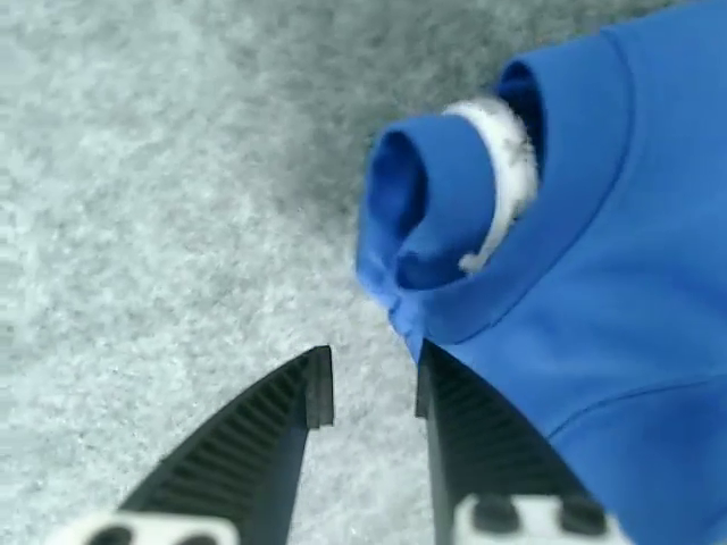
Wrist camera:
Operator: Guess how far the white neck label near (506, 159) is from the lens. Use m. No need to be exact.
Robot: I'd say 0.12 metres.
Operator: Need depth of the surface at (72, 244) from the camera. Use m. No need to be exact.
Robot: 0.15 metres from the camera.
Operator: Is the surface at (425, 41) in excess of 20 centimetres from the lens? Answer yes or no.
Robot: no
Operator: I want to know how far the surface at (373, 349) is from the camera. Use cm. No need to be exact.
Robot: Estimated at 16 centimetres.
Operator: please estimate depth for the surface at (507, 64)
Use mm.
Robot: It's roughly 127 millimetres from the lens.
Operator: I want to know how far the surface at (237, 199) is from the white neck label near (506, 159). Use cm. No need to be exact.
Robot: Looks like 7 centimetres.
